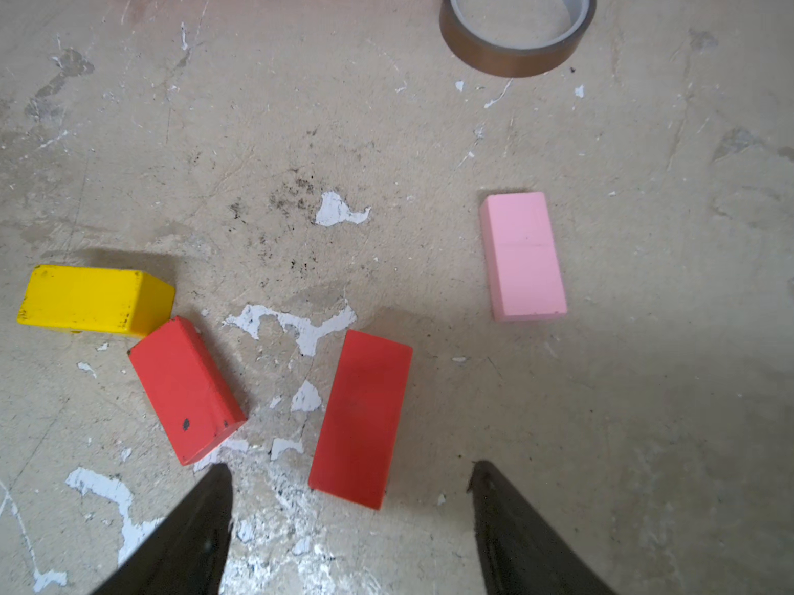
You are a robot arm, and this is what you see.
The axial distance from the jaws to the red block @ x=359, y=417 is 42 mm.
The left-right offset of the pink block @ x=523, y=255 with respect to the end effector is 87 mm to the right.
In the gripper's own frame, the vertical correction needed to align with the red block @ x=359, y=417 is 21 mm down.
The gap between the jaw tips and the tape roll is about 270 mm.
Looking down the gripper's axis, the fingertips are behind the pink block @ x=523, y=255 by 95 mm.
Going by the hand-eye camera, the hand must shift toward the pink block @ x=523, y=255 up.
